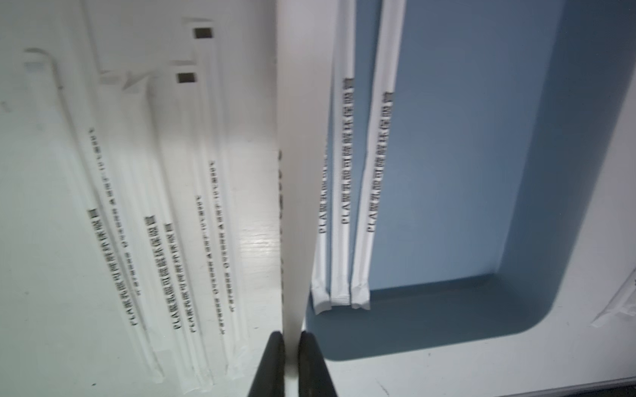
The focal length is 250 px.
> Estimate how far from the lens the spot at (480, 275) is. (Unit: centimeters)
22.9 cm
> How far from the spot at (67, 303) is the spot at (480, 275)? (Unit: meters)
0.328 m
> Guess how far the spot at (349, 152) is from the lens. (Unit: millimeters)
171 mm
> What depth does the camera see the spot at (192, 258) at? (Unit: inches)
7.0 in
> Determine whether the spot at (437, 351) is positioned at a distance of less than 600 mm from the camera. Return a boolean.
true
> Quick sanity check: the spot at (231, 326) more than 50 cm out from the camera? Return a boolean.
false
